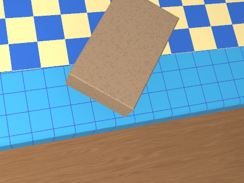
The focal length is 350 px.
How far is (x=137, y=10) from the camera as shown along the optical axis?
0.902 feet

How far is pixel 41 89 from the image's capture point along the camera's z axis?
0.267m

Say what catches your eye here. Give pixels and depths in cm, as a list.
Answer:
- box (122, 52): 26.2 cm

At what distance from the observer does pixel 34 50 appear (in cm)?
27.4

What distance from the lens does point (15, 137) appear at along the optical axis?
25.2 cm

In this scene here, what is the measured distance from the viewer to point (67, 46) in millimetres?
281

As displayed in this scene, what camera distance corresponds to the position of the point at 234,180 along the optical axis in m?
1.002

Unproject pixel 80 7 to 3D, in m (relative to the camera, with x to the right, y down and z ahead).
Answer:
(-0.035, -0.071, 0.294)

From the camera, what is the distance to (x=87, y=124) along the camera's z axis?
26.8 cm

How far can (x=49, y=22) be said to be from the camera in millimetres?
283

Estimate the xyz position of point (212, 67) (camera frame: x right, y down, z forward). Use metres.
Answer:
(0.079, -0.021, 0.309)
